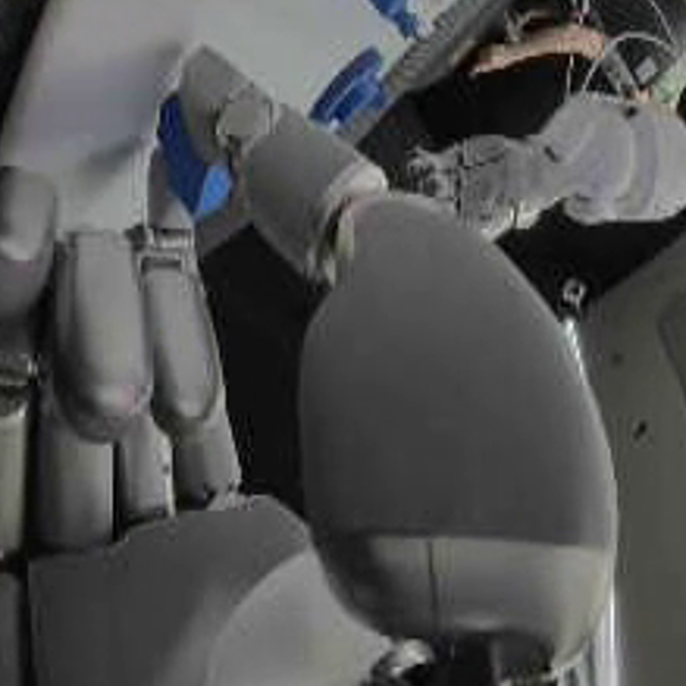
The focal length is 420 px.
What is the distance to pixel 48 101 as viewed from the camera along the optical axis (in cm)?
6.8

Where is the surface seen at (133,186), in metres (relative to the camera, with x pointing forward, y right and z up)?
(0.136, -0.076, 0.045)

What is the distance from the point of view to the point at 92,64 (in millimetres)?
71

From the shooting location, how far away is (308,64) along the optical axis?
0.18 meters

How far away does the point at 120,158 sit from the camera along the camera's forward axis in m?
0.11

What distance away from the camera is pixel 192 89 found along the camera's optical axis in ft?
0.30

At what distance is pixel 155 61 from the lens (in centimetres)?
8.8

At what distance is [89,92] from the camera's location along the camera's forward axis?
7.7 cm

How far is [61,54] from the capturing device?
6.1cm

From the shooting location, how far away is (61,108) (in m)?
0.07
